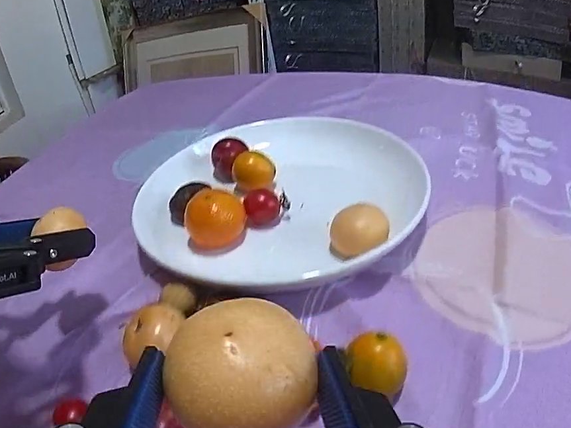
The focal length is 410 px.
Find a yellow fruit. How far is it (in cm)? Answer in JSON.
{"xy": [239, 363], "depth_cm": 10.2}
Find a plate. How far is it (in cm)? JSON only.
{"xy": [331, 163], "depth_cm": 39.9}
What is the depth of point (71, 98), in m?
1.465
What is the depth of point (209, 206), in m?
0.309
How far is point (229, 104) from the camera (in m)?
0.621
